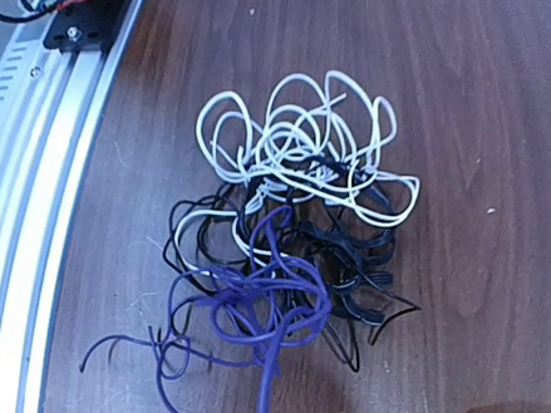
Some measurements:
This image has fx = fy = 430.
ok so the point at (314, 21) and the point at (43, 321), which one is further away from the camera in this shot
Between the point at (314, 21) and the point at (43, 321), the one lying at greater depth is the point at (314, 21).
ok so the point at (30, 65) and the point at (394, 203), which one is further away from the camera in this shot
Between the point at (30, 65) and the point at (394, 203), the one lying at greater depth is the point at (30, 65).
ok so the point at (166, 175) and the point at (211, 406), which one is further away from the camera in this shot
Between the point at (166, 175) and the point at (211, 406), the one lying at greater depth is the point at (166, 175).
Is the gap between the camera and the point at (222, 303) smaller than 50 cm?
yes
